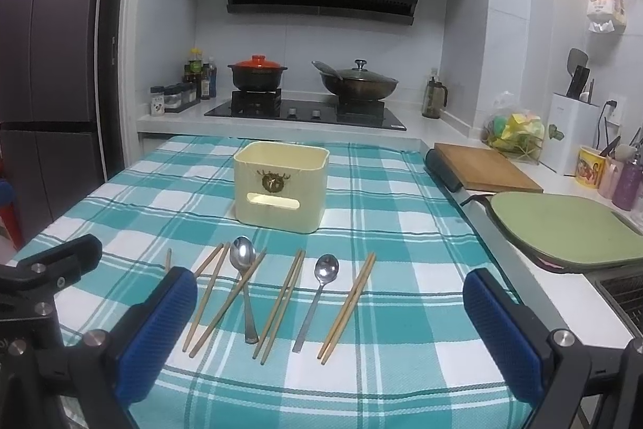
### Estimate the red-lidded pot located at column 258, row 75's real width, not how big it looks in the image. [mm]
~200 mm.

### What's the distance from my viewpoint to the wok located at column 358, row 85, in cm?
~116.0 cm.

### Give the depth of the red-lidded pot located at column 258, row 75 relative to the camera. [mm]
~1202 mm.

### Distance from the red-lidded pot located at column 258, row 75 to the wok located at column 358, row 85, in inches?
~15.4 in.

